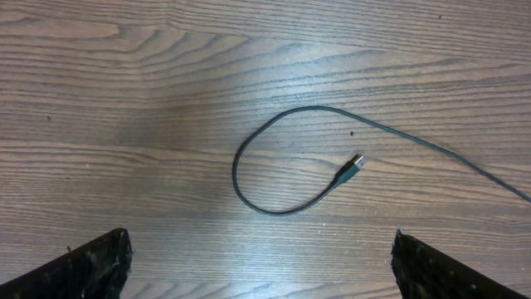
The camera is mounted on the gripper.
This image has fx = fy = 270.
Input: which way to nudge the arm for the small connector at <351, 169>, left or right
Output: Right
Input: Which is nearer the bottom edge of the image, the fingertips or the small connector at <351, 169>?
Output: The fingertips
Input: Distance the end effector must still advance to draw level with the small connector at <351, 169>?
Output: 20.0 cm
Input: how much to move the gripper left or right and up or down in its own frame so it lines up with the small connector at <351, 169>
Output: Right 9.9 cm and down 8.5 cm
